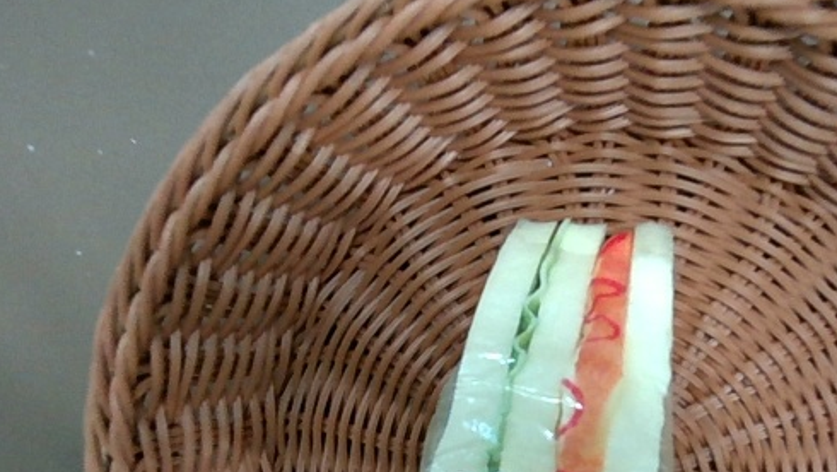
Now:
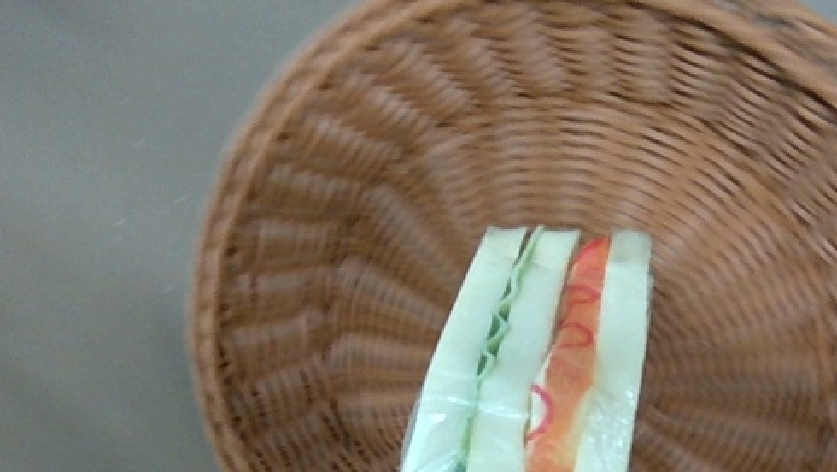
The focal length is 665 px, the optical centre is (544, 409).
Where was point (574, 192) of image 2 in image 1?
hidden
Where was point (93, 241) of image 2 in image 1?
out of view
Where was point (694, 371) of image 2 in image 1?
out of view
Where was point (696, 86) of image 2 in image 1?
out of view
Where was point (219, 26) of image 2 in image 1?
out of view
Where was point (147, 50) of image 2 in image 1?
out of view
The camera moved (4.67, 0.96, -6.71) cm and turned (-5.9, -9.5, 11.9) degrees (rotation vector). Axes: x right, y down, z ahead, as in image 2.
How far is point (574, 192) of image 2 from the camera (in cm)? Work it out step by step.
Match in image 1: hidden, so can't triangulate
Depth ~ 25.9 cm
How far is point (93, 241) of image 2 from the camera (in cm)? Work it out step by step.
Match in image 1: out of view, so can't triangulate
Depth ~ 31.4 cm
